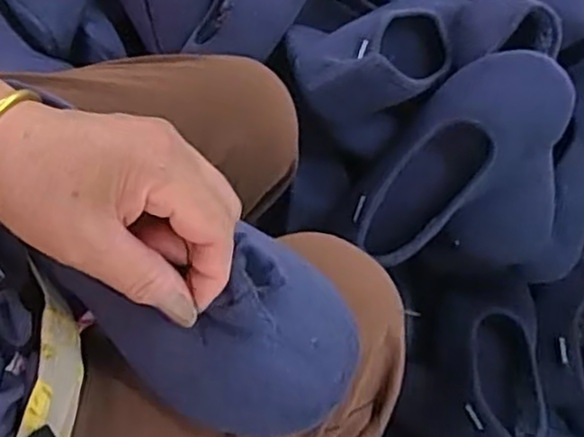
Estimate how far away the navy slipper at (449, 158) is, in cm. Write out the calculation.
Edges: (354, 207), (554, 207)
Actual span parallel to the image plane ≈ 17.4 cm
Apparent span = 554 - 354 = 200 px
Focal length ≈ 670 px
Depth = focal length · actual span / apparent span = 670 · 17.4 / 200 = 58.3 cm
